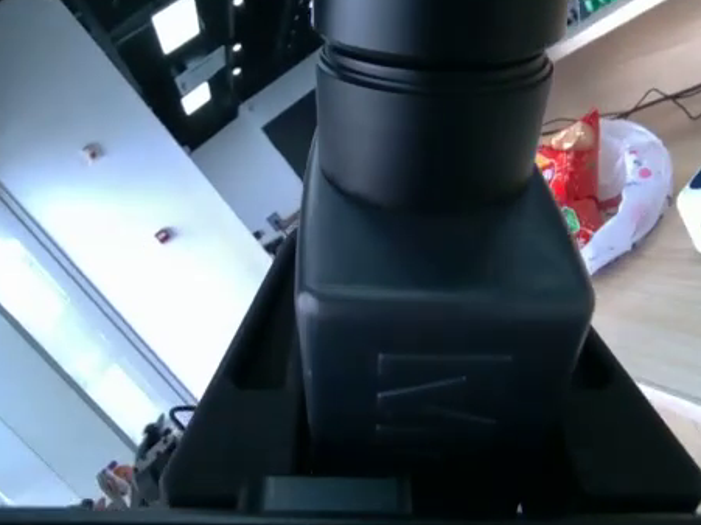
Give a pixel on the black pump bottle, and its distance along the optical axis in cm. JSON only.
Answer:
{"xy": [439, 272], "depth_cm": 6.3}

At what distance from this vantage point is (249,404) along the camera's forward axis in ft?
0.259

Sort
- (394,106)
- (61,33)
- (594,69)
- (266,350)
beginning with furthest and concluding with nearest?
(61,33) → (594,69) → (266,350) → (394,106)

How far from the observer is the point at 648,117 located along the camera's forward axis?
75.9 centimetres

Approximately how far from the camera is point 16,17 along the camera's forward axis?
109.00 inches

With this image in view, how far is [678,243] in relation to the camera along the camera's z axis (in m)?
0.448

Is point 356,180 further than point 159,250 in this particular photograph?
No

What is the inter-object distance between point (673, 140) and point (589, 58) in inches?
12.81

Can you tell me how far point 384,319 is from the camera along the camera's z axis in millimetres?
61

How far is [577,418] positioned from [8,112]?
3431mm

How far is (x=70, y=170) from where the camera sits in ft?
9.514

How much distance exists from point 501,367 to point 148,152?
3.213 metres

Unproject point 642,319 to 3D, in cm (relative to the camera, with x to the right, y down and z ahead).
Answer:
(23.7, 4.6, 40.4)

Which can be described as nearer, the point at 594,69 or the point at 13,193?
the point at 594,69

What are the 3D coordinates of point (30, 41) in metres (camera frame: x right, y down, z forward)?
(-1.732, -1.203, 2.799)

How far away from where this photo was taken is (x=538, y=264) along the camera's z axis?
64mm

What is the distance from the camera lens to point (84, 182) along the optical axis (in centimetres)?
292.6

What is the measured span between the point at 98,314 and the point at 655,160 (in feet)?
10.127
